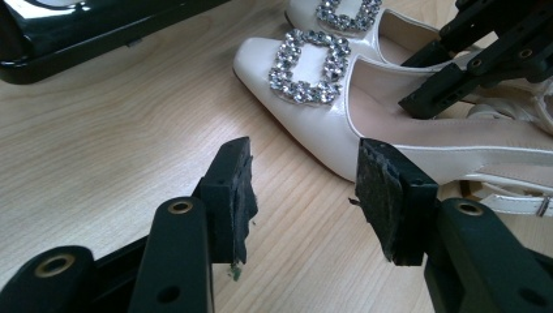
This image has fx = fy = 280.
Prompt: Next, the distance between the square rhinestone buckle at x=307, y=67 and the point at x=61, y=264. No need to be exact.
Response: approximately 14 cm

Prompt: How far back from the lens is the point at x=158, y=231? No need to be exact.
Response: approximately 6 cm

Prompt: Work out which of the point at x=61, y=264 and the point at x=534, y=13 is closer to the camera.
Response: the point at x=61, y=264

Prompt: Length of the straight line joining the point at x=158, y=231 and the point at x=170, y=106? No need to be exact.
Response: approximately 12 cm

Prompt: what depth is the square rhinestone buckle at x=307, y=67 at
No need to be exact.
Response: approximately 17 cm

Prompt: How far apart are the point at x=501, y=163 and the point at x=279, y=151 in real space, point to point? No need to be exact.
Response: approximately 13 cm

